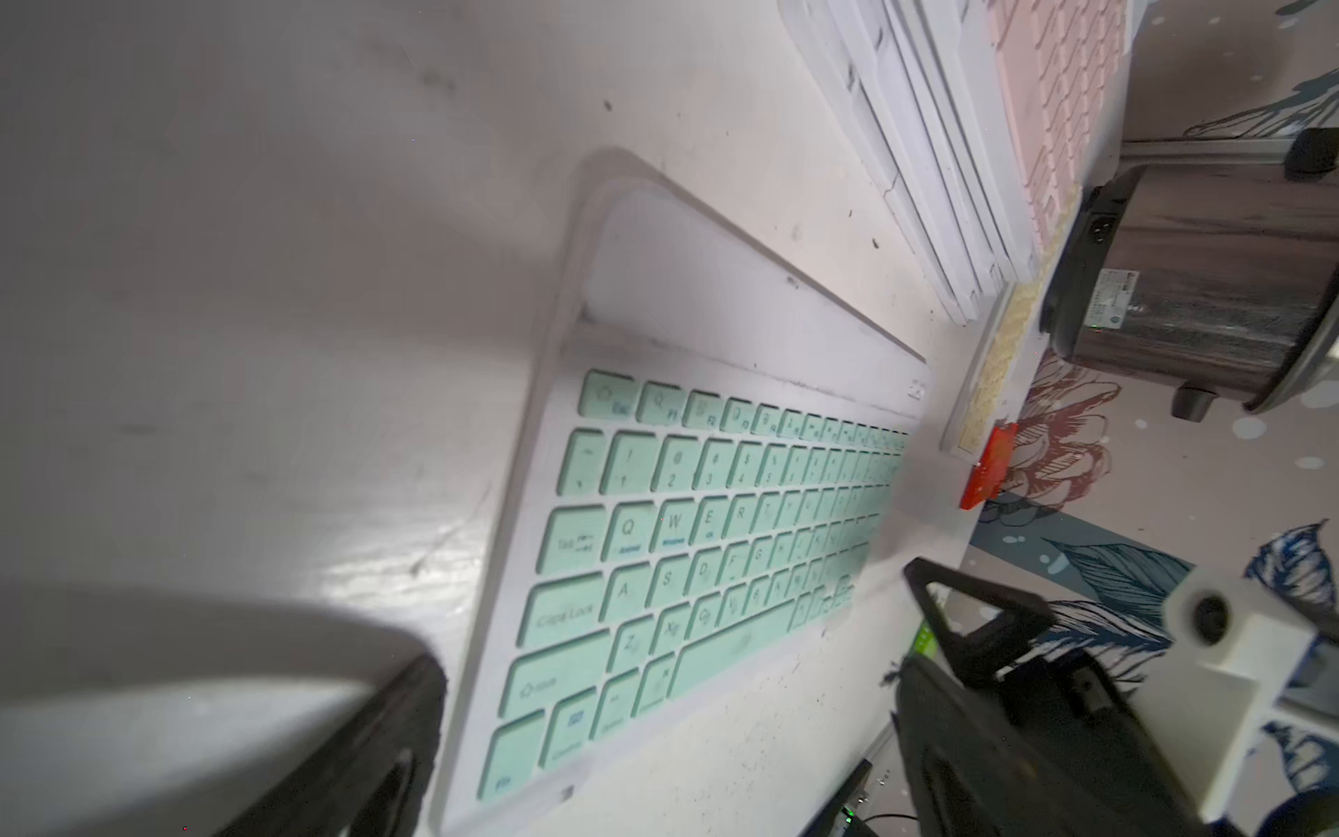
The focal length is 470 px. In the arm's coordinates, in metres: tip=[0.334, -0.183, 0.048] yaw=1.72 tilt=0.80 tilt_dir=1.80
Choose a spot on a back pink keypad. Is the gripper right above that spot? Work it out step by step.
Back pink keypad: at (1057, 42)
Going straight down, the gripper lands at: (574, 590)
Offset right in the picture ≈ 0.191 m
Offset up in the picture ≈ 0.129 m
Picture right, in the arm's axes = (cos(yaw), sin(yaw)) = (cos(1.72), sin(1.72)) = (-0.149, 0.989)
Picture up, in the arm's axes = (-sin(yaw), cos(yaw)) = (-0.989, -0.149)
Move = offset right · picture right + offset up · picture up = 0.191 · (-0.149, 0.989) + 0.129 · (-0.989, -0.149) = (-0.156, 0.170) m
New position = tip + move = (0.334, -0.183) + (-0.156, 0.170) = (0.178, -0.013) m
Distance to move = √((-0.156)² + 0.170²) = 0.231 m
Lined up (within 0.02 m)? 0.231 ≥ 0.02, so no
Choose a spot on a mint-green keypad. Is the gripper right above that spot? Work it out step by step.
Mint-green keypad: at (704, 405)
Going straight down, the gripper lands at: (574, 590)
Offset right in the picture ≈ 0.045 m
Offset up in the picture ≈ 0.033 m
Picture right, in the arm's axes = (cos(yaw), sin(yaw)) = (cos(1.72), sin(1.72)) = (-0.149, 0.989)
Picture up, in the arm's axes = (-sin(yaw), cos(yaw)) = (-0.989, -0.149)
Move = offset right · picture right + offset up · picture up = 0.045 · (-0.149, 0.989) + 0.033 · (-0.989, -0.149) = (-0.039, 0.040) m
New position = tip + move = (0.334, -0.183) + (-0.039, 0.040) = (0.295, -0.143) m
Distance to move = √((-0.039)² + 0.040²) = 0.056 m
Lined up (within 0.02 m)? 0.056 ≥ 0.02, so no
